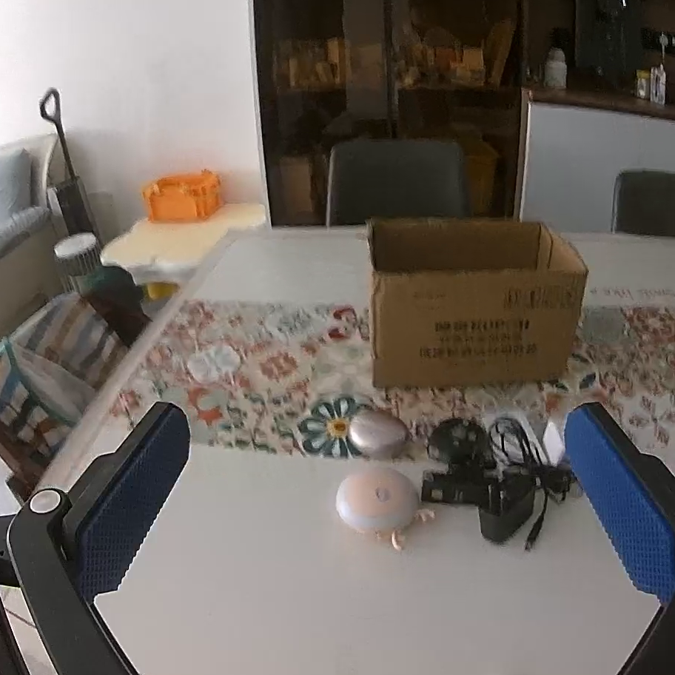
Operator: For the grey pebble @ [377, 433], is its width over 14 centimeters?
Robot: no
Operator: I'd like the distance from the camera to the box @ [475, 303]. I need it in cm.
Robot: Roughly 45.3 centimeters.
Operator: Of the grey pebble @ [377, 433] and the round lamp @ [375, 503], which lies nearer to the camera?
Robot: That would be the round lamp.
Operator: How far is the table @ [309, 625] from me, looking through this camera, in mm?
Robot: Depth: 272 millimeters.
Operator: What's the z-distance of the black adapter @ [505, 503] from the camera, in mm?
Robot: Around 322 millimeters.
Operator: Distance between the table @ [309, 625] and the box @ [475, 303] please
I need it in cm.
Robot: Roughly 33.8 centimeters in a straight line.
